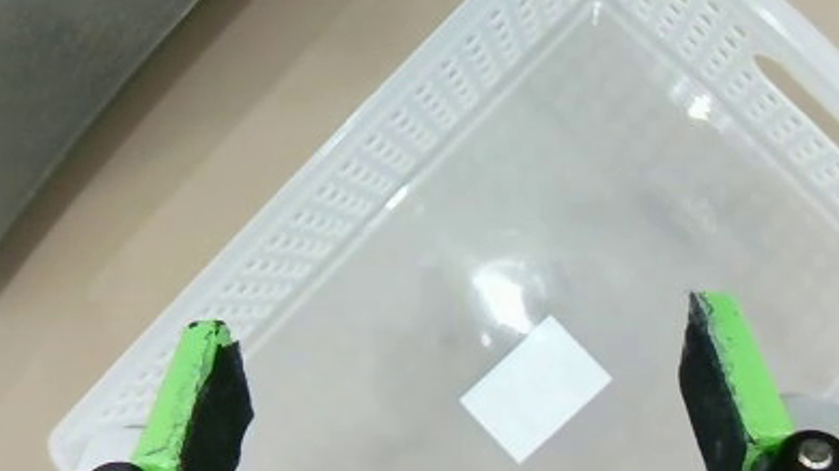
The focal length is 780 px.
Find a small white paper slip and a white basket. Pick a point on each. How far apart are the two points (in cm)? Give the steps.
Small white paper slip: pixel (538, 388), depth ≈ 30.0 cm
White basket: pixel (609, 37), depth ≈ 31.3 cm
Gap in the image plane ≈ 14.4 cm
Depth gap = 31.3 - 30.0 = 1.3 cm
Straight-line distance = √(gap in the image plane² + depth gap²) = √(14.4² + 1.3²) = 14.5 cm
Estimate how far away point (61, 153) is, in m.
0.323
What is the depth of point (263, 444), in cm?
31.2
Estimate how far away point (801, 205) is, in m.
0.293
